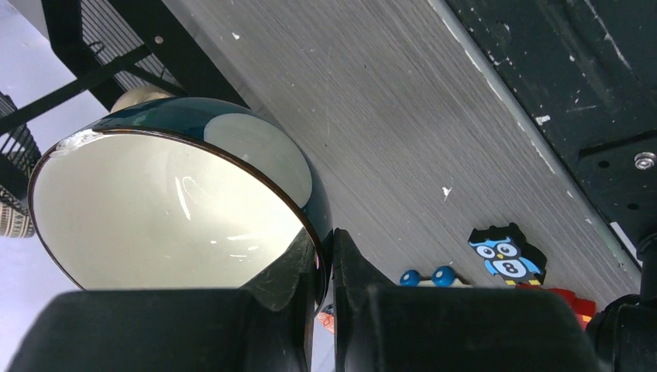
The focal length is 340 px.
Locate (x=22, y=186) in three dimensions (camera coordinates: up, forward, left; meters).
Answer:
(0.002, 0.387, 0.357)

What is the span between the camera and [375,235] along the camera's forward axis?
0.47 m

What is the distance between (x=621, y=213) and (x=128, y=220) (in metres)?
0.32

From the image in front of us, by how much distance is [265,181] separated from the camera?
10.3 centimetres

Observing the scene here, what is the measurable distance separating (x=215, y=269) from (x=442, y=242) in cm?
29.9

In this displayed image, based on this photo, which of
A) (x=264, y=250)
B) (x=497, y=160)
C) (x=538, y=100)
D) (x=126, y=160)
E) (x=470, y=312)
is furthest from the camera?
(x=497, y=160)

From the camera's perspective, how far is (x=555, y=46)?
202 millimetres

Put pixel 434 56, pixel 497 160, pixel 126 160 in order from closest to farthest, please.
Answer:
1. pixel 126 160
2. pixel 434 56
3. pixel 497 160

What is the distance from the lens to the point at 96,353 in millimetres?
30

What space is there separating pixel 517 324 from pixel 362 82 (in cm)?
29.8

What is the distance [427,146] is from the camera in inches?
12.37

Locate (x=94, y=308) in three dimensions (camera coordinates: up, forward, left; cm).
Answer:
(-1.2, 3.3, 2.3)

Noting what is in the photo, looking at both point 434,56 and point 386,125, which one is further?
point 386,125

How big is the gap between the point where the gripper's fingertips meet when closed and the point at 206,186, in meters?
0.06

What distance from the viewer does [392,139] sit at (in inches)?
13.16

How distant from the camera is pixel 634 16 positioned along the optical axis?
0.17 metres

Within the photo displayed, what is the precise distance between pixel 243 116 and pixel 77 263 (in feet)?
0.32

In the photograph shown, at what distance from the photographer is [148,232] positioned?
0.529 ft

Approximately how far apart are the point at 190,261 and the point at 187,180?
4.3 cm

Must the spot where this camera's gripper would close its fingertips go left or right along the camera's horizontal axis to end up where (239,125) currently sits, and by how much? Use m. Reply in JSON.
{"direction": "left", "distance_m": 0.028}

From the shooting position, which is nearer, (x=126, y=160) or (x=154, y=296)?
(x=154, y=296)

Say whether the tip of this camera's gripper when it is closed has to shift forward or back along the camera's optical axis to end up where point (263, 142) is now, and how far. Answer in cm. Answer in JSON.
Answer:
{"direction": "back", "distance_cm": 3.7}

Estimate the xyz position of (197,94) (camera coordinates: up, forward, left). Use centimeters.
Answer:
(10.4, 37.1, 14.6)

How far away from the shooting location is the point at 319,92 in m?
0.35

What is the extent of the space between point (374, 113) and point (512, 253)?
0.19 meters

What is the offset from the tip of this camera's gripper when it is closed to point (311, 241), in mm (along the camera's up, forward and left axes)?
(0, -37, 3)
